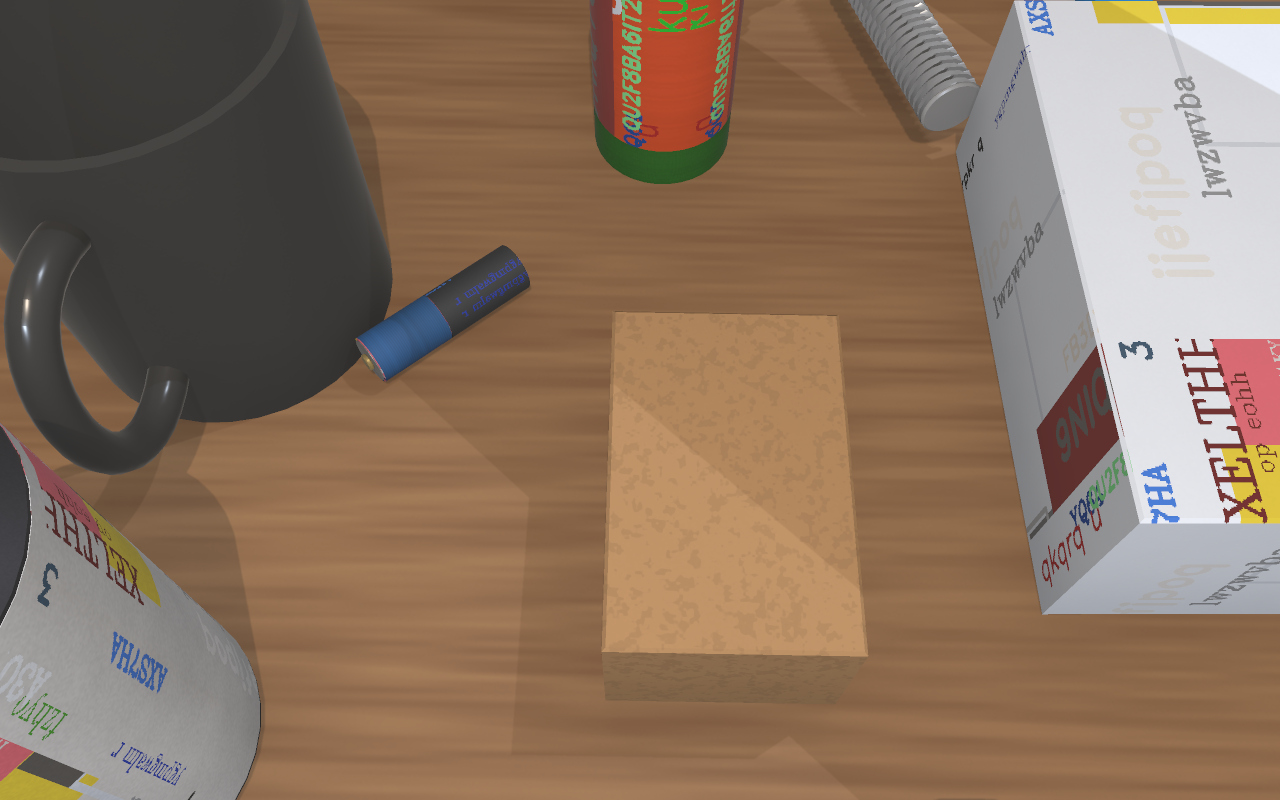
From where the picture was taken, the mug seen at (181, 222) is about 22.9 centimeters away.
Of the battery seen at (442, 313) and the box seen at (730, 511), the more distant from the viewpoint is the battery.
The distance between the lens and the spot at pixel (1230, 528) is 22.4 centimeters.
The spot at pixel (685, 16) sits 28.2 centimeters from the camera.
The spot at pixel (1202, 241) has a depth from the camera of 25.5 centimeters.
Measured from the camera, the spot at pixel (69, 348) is 30.9 centimeters away.
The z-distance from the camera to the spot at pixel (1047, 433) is 27.0 centimeters.
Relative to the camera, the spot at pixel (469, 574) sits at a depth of 27.8 centimeters.
